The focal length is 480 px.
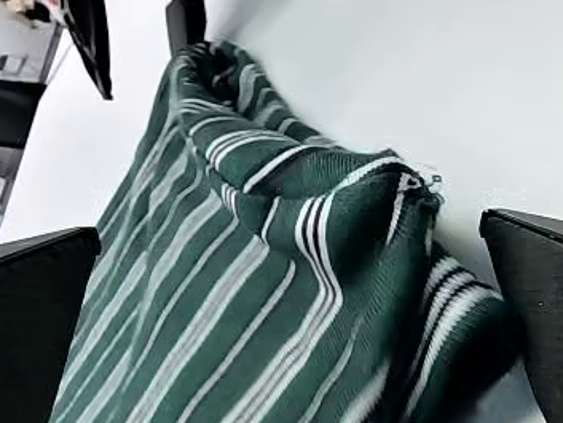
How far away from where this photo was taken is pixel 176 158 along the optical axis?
9.62 inches

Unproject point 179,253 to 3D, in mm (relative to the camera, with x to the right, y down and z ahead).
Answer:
(-44, 18, 203)

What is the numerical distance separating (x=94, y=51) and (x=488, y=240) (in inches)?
9.89

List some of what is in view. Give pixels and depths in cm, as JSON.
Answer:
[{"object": "T-shirt", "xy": [246, 345], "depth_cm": 15.2}]

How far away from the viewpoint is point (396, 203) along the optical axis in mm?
114

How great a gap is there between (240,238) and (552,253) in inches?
4.41

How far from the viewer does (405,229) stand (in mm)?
111

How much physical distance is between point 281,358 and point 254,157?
0.222 feet

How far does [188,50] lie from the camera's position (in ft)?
0.927

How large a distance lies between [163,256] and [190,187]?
34 mm

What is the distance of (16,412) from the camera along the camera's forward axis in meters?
0.070

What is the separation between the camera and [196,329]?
0.172 metres

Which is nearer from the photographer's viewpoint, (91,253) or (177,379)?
(91,253)

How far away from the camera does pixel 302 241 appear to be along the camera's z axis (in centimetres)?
13.6

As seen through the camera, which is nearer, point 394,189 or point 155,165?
point 394,189

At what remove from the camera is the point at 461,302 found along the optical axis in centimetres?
9.7

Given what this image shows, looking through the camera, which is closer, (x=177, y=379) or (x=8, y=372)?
(x=8, y=372)

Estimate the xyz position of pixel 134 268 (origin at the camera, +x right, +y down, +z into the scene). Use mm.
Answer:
(-79, 31, 256)
